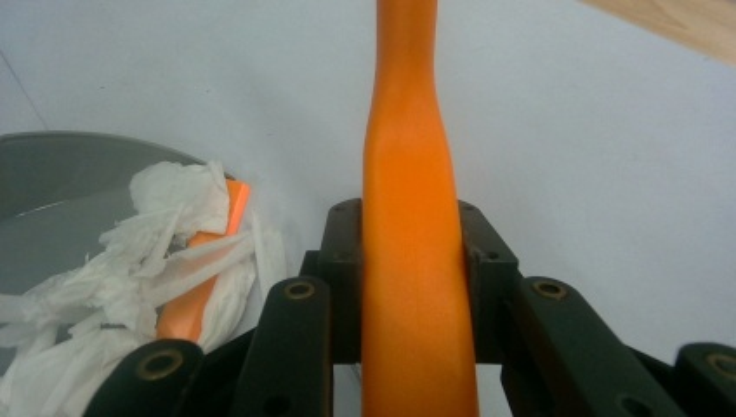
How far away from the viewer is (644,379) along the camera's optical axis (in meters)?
0.049

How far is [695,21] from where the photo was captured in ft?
0.830

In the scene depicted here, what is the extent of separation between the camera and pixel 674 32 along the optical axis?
25.0cm

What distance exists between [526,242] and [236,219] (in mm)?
130

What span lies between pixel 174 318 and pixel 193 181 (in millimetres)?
65

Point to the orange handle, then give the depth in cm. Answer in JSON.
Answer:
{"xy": [415, 287], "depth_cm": 7.8}

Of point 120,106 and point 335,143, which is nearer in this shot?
point 335,143

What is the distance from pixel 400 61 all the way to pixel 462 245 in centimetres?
5.7

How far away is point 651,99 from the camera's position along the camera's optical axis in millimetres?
198

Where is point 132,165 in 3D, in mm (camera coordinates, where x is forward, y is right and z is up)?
(190, -119, 21)

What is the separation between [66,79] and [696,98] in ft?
1.167

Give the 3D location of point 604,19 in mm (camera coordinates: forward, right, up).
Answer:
(230, 146, 115)

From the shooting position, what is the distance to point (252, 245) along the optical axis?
0.168m

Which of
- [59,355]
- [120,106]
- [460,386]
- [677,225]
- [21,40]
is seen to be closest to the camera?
[460,386]

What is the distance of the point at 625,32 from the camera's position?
0.223m

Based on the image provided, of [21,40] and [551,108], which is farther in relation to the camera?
[21,40]

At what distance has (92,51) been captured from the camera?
23.7 centimetres

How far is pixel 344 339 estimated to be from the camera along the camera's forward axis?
0.079 m
